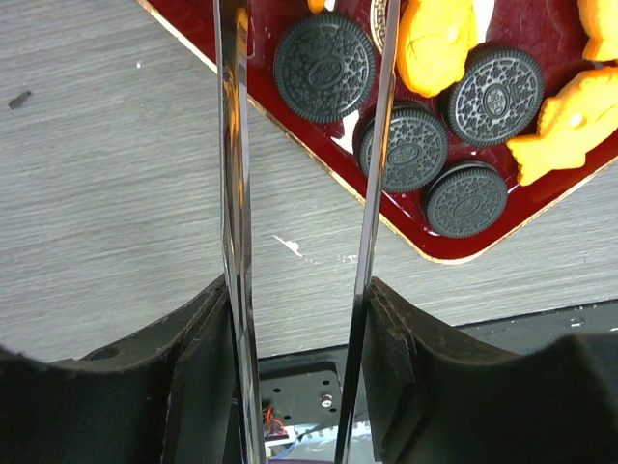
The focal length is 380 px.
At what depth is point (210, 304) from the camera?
0.340ft

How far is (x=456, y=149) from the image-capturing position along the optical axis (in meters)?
0.202

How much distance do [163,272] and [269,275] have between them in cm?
6.8

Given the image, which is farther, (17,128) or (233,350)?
(17,128)

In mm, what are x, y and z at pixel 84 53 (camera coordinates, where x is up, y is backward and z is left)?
(82, -171, 103)

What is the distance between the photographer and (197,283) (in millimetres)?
251

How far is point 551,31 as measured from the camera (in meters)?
0.174

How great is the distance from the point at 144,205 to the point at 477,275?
8.66 inches

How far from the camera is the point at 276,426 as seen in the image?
0.344m

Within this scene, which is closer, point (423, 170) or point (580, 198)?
point (423, 170)

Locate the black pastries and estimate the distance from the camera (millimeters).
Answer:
[323,66], 166 millimeters

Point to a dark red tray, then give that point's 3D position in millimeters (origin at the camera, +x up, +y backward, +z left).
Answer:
[289, 130], at (48, -175, 10)

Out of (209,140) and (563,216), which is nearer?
(209,140)

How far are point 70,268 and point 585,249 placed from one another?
13.36 inches

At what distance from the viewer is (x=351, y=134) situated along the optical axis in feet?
0.643

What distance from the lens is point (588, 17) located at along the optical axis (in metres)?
0.162

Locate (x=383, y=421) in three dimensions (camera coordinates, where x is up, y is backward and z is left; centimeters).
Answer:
(-5.0, -10.1, -2.0)

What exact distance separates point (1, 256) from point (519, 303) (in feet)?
1.149

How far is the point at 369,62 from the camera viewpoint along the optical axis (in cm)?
16.6
